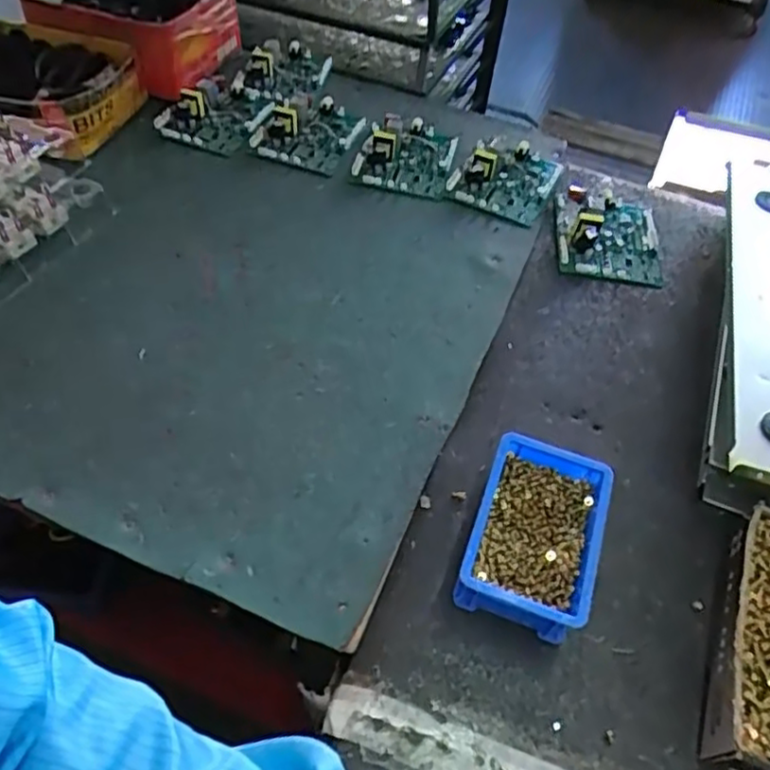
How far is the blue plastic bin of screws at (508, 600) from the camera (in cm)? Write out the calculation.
Endpoints: (568, 451), (514, 622)
Actual size ≈ 15.0 cm
Apparent size = √((568 - 514)² + (622 - 451)²) = 179 px
Focal length ≈ 670 px
Distance from the camera = focal length · actual size / apparent size = 670 · 15.0 / 179 = 56.1 cm
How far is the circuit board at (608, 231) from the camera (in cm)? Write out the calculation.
Endpoints: (556, 238), (658, 238)
Actual size ≈ 12.8 cm
Apparent size = 658 - 556 = 102 px
Distance from the camera = focal length · actual size / apparent size = 670 · 12.8 / 102 = 84.1 cm
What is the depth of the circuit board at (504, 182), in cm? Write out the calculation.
Endpoints: (455, 168), (541, 212)
Actual size ≈ 12.7 cm
Apparent size = √((541 - 455)² + (212 - 168)²) = 97 px
Distance from the camera = focal length · actual size / apparent size = 670 · 12.7 / 97 = 87.7 cm
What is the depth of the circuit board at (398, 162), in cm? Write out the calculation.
Endpoints: (362, 143), (451, 166)
Actual size ≈ 12.6 cm
Apparent size = √((451 - 362)² + (166 - 143)²) = 92 px
Distance from the camera = focal length · actual size / apparent size = 670 · 12.6 / 92 = 91.8 cm
